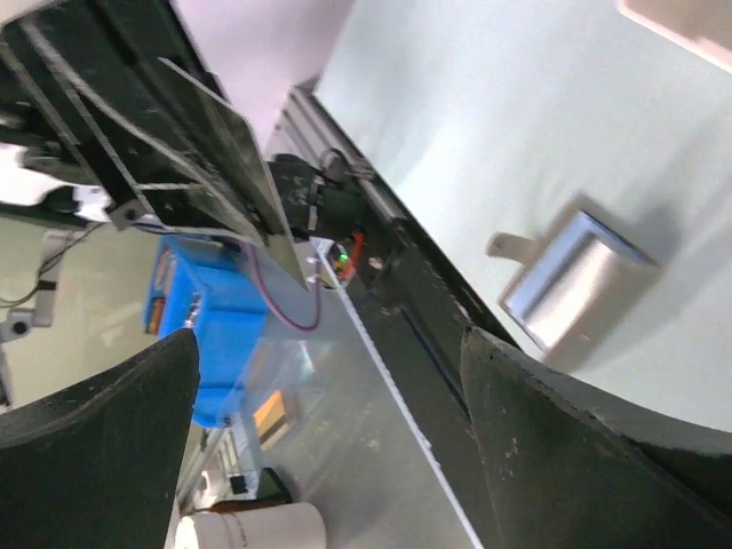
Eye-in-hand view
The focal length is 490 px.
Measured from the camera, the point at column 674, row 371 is 33 cm away.
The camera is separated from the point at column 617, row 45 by 38 cm.
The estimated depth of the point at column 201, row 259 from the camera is 82 cm.
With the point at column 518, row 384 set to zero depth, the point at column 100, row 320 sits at 110 cm.
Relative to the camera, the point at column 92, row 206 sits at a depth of 51 cm.
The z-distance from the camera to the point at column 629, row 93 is 37 cm.
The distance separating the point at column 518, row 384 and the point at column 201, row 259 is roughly 79 cm.
